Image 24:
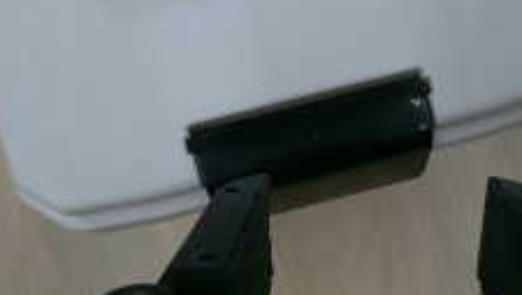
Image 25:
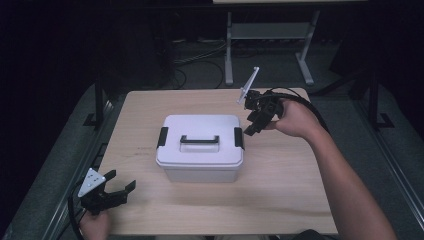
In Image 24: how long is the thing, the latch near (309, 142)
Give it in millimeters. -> 68 mm
